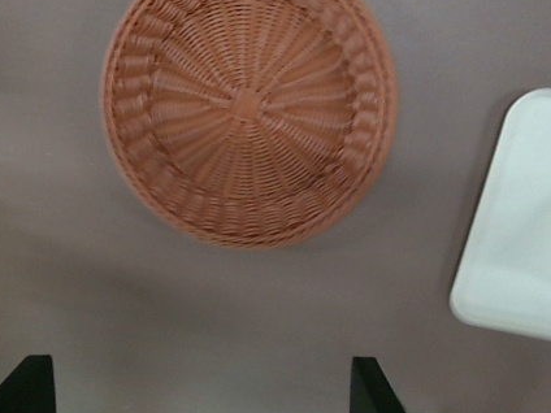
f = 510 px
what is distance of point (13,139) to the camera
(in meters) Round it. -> 0.58 m.
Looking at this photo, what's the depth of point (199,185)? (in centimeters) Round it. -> 56 cm.
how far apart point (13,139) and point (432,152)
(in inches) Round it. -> 19 in.
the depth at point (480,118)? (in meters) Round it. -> 0.54 m.
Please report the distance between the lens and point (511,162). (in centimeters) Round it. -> 54 cm.
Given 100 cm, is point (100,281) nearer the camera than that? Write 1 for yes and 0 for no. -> 1
